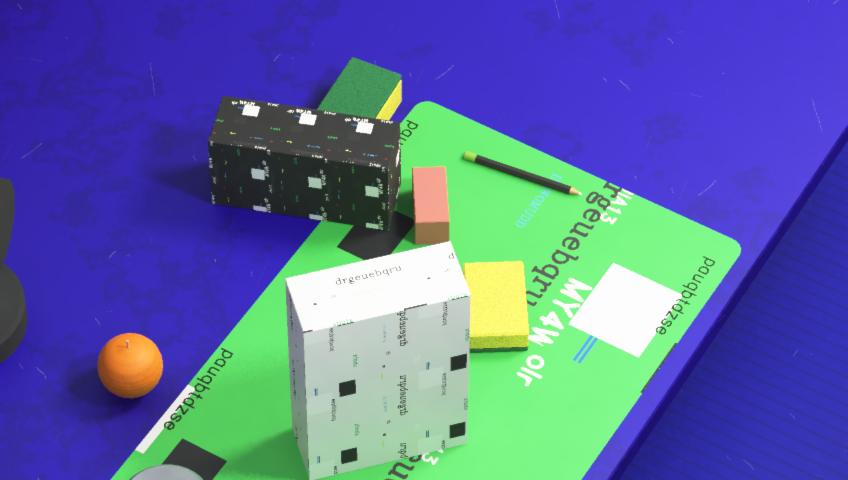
**What depth does the camera see the block @ (430, 205) at? (Unit: feet) Leave out the unit.**
10.7

**How far into the scene is the pencil @ (520, 173), counting from the camera? (Unit: feet) Leave out the unit.**
10.9

**If I'm looking through this camera, how far away is the box @ (305, 162)? (Unit: feet) Leave out the unit.**
10.6

**If I'm looking through this camera, how far away is the sponge @ (497, 306)? (Unit: feet) Leave out the unit.**
10.4

**Estimate the camera's range to the point at (470, 358). (Unit: feet) Leave out the unit.**
10.4

